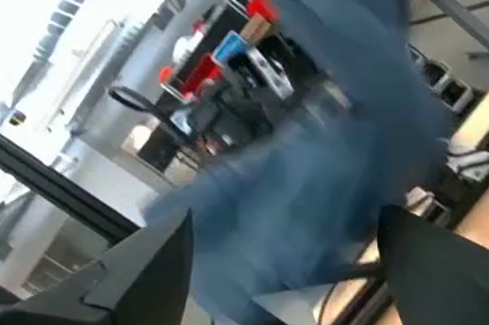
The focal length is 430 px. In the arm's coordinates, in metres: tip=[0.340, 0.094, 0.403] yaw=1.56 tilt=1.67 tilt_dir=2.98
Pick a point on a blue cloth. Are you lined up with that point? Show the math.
Blue cloth: at (332, 161)
Going straight down, the gripper lands at: (303, 236)
Offset right in the image ≈ 0.020 m
Offset up in the image ≈ 0.001 m
Image right, in the arm's axes = (cos(yaw), sin(yaw)) = (cos(1.56), sin(1.56)) = (0.011, 1.000)
Image up, in the arm's axes = (-sin(yaw), cos(yaw)) = (-1.000, 0.011)
Move = offset right × image right + offset up × image up = 0.020 × (0.011, 1.000) + 0.001 × (-1.000, 0.011) = (-0.001, 0.020) m
Goal = tip + move = (0.340, 0.094) + (-0.001, 0.020) = (0.339, 0.114) m
Distance to move = √((-0.001)² + 0.020²) = 0.02002 m
Lined up (within 0.02 m)? 0.02002 ≥ 0.02, so no
